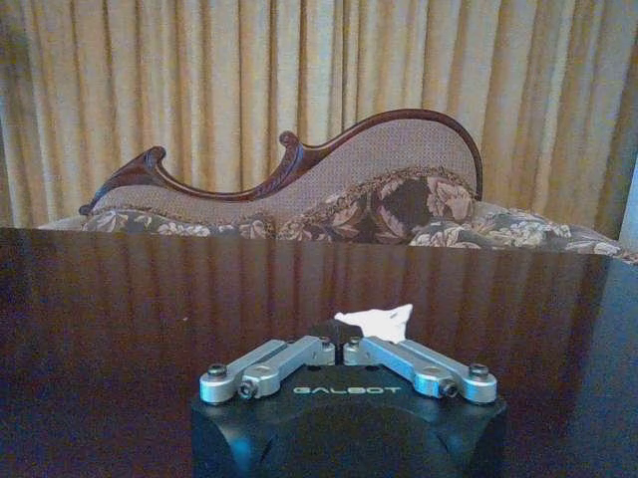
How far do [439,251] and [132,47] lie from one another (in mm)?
2206

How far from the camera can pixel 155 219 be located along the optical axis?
4.834ft

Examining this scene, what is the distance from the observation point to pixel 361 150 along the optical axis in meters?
1.589

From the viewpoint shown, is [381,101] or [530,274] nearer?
[530,274]

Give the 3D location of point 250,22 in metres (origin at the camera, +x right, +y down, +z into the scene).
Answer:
(-0.333, -1.132, 1.996)

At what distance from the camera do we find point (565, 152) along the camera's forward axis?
2.134 m

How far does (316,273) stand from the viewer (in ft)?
1.209

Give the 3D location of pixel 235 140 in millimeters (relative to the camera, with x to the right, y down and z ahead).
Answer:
(-436, -554, 2138)

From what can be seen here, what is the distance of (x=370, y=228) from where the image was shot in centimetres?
138.4

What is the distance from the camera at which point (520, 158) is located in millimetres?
2152

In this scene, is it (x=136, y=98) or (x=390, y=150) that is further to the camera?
(x=136, y=98)

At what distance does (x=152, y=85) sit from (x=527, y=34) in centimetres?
198.8

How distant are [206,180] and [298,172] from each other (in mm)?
770

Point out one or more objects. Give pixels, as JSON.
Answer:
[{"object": "pale scrap", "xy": [377, 322]}]

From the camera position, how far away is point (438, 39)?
2016 millimetres

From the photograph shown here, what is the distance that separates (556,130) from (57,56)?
2.693 metres

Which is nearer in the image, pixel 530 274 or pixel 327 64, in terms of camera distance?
pixel 530 274

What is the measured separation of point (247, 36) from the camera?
79.30 inches
